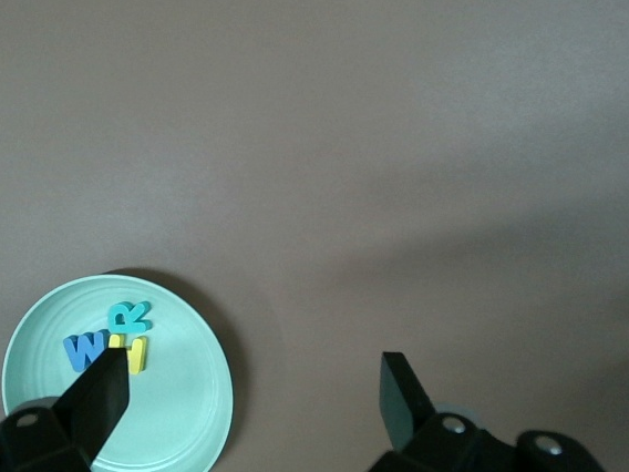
Operator: which way to nudge the arm for the mint green plate at (174,427), left or right
Robot: left
Operator: How much further along its pointing direction must the tool tip go to reach the level of the mint green plate at (174,427)?
Robot: 19.7 centimetres
